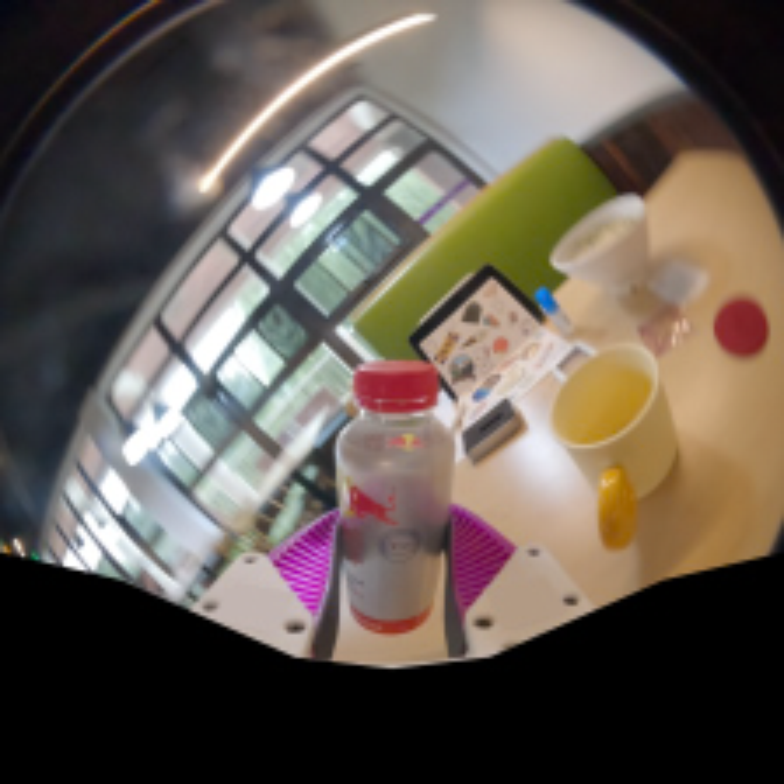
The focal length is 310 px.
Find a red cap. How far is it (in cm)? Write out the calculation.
Pixel: (400, 390)
Endpoints: (355, 386), (439, 386)
Span in the image = 439 - 355 = 84 px
Actual span ≈ 2.9 cm
Depth = focal length × actual span / span in the image = 310 × 2.9 / 84 = 10.7 cm
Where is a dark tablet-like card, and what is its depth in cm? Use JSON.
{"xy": [477, 334], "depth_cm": 58.6}
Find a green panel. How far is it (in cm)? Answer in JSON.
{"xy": [509, 225], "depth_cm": 96.6}
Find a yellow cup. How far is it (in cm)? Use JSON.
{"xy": [614, 418], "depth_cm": 20.1}
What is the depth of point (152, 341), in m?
2.662
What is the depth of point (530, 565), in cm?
8.0
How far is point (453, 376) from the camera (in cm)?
60.1
